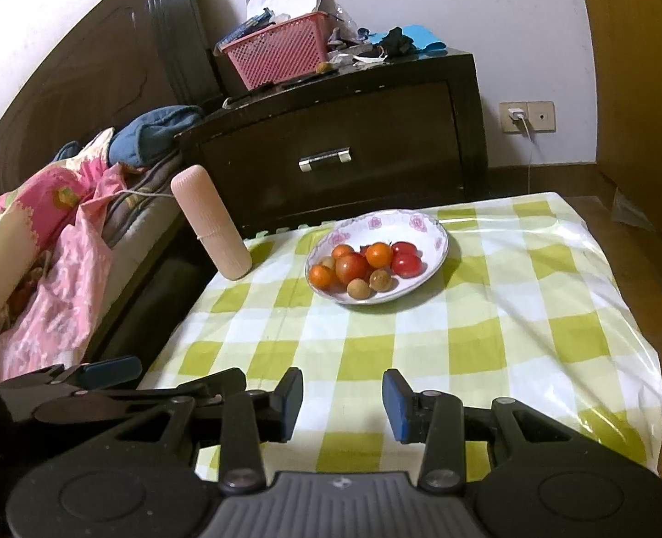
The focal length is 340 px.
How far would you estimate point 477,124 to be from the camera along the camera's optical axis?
0.492m

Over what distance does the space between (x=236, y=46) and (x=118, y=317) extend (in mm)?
646

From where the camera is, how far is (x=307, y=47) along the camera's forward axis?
0.658 m

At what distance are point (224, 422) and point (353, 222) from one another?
43.9 cm

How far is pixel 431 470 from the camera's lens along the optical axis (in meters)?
0.057

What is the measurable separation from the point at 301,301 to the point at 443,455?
1.287 feet

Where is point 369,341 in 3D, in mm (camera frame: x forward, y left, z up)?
(363, -41, -78)

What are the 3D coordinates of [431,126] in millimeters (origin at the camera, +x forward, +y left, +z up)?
(515, -162, 238)

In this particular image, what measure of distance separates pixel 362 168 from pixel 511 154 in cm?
58.1

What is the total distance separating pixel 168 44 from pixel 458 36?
753 mm

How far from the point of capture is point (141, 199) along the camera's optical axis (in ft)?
1.747

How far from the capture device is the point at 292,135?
56.5cm

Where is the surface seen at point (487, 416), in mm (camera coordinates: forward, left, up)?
(82, -44, -40)

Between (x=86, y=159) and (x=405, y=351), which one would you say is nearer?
(x=405, y=351)

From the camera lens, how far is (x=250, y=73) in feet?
2.333

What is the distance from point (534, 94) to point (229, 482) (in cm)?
105.9

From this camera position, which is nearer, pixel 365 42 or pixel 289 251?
pixel 289 251

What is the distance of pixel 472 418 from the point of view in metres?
0.084

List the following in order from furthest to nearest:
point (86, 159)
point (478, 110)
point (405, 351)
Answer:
point (86, 159), point (478, 110), point (405, 351)

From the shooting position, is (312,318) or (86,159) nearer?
(312,318)

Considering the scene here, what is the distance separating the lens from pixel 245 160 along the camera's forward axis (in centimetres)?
60.8

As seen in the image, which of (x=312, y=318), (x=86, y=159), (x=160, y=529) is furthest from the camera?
(x=86, y=159)

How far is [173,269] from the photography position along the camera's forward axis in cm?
58.3
